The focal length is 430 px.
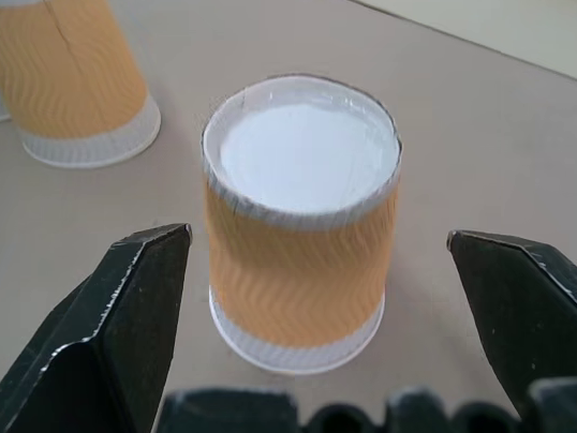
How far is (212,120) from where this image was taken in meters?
0.12

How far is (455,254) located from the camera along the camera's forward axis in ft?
0.35

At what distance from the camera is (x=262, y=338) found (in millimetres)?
146

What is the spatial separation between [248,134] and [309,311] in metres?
0.06

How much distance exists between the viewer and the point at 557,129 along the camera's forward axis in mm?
248

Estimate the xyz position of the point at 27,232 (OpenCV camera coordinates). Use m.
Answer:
(-0.121, 0.007, 0.194)

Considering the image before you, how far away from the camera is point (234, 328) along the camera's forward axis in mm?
155

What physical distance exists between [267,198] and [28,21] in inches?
5.23

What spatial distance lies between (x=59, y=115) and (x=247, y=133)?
121 mm

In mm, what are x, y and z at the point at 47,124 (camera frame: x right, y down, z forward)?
(-112, -43, 196)

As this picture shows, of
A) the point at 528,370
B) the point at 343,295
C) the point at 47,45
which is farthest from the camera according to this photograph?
the point at 47,45

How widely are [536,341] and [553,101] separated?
24.9 cm

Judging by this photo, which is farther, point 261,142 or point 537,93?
point 537,93

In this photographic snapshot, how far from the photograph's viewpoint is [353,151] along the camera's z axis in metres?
0.11

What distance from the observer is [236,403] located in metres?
0.05

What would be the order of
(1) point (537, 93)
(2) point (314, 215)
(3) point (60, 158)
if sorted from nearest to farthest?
1. (2) point (314, 215)
2. (3) point (60, 158)
3. (1) point (537, 93)

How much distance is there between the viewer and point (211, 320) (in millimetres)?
167

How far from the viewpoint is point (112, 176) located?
0.713 feet

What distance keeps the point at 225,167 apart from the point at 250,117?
0.02 metres

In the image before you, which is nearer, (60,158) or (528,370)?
(528,370)

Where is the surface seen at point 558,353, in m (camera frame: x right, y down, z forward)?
(0.043, 0.022, 0.067)

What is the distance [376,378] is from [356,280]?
5.0 cm

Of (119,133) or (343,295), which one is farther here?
(119,133)
